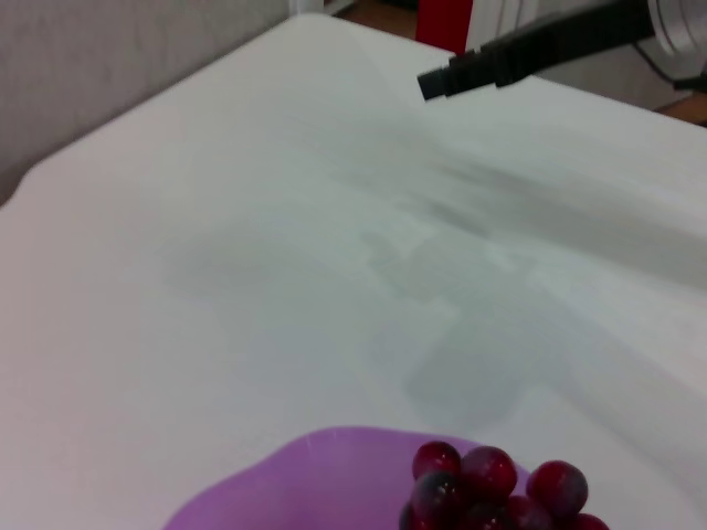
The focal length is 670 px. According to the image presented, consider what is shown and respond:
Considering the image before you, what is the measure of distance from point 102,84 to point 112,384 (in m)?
0.36

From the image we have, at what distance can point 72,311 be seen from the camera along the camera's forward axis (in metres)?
0.50

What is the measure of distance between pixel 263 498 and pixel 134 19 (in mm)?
506

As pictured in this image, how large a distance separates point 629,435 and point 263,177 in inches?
14.55

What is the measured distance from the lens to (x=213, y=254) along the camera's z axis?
546 mm

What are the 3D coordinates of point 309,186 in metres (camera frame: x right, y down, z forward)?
(-0.033, -0.074, 0.609)

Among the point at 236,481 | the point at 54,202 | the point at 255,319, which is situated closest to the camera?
the point at 236,481

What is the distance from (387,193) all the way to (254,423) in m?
0.25

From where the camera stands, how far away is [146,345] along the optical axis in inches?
18.91

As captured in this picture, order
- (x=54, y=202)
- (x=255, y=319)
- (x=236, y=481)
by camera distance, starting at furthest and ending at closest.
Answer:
(x=54, y=202), (x=255, y=319), (x=236, y=481)

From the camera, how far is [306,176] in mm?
620

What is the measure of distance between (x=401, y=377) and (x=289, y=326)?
0.09m

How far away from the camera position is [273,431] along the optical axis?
1.416 feet

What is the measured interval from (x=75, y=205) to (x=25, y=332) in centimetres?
14.2

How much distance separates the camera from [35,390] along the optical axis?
0.45 m

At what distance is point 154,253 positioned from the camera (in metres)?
0.55

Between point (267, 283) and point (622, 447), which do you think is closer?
point (622, 447)

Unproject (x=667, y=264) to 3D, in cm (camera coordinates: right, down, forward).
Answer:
(25.5, -0.3, 53.9)

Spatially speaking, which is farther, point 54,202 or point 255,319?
point 54,202

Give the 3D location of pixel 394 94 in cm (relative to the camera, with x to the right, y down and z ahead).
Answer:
(5.2, -18.6, 72.2)

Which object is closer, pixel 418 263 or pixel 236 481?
pixel 236 481

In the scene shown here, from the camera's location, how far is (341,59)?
0.78m

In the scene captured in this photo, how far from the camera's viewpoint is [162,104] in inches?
27.85
